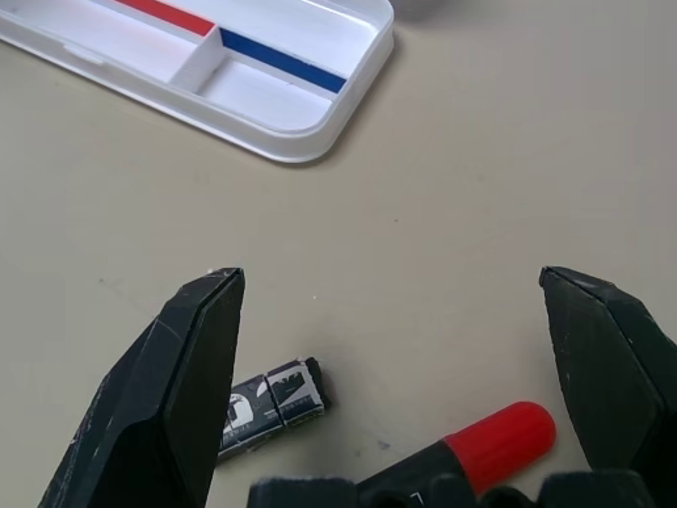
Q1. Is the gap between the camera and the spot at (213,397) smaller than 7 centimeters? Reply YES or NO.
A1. NO

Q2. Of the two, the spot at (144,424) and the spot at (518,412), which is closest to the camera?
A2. spot at (144,424)

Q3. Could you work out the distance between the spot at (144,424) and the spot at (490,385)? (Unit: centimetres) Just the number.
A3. 11.8

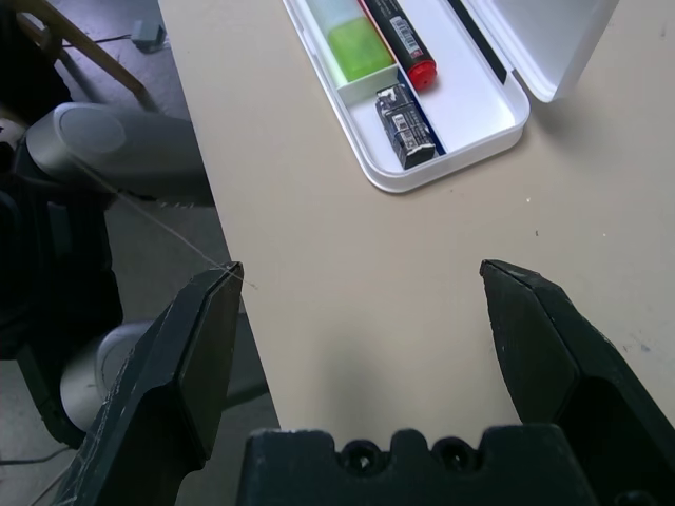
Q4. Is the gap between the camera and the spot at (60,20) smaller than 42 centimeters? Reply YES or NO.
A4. NO

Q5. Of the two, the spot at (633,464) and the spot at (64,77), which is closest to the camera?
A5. spot at (633,464)

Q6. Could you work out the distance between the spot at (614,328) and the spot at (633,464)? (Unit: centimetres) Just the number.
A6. 13.2

